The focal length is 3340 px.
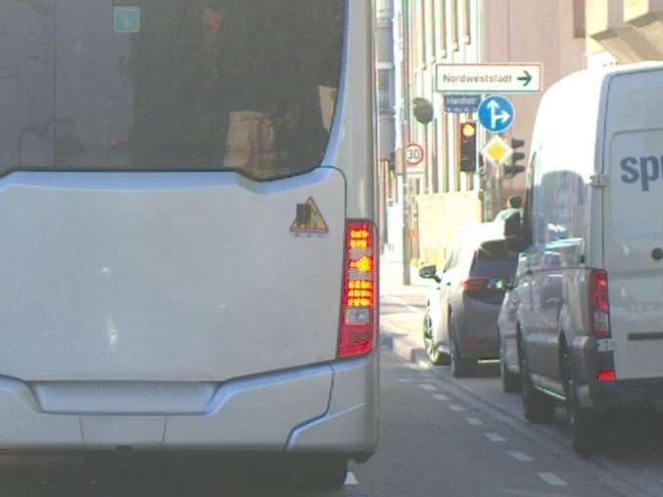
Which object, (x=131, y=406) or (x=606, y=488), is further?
(x=606, y=488)

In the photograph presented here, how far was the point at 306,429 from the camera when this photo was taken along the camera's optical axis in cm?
1613

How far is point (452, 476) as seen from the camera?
21026 millimetres

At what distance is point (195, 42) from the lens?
16.1m

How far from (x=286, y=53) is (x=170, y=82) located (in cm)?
57

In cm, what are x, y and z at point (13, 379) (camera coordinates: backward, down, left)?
(-1608, 63, 154)

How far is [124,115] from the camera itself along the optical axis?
16.1m

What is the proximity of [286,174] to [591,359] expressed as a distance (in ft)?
23.0

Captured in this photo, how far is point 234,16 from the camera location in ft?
53.0

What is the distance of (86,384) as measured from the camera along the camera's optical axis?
16.1 meters

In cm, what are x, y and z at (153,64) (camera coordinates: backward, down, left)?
(-1609, -88, 85)

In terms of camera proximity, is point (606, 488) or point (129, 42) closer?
point (129, 42)

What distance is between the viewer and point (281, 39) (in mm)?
16163

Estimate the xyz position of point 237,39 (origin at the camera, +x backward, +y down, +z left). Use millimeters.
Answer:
(-16124, -1004, 456)

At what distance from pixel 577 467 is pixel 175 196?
20.8 ft

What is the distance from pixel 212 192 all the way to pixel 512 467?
20.0 feet

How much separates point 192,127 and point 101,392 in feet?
4.42

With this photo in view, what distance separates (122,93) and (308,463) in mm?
2057

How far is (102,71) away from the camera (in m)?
16.1

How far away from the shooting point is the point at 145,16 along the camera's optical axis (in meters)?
16.1
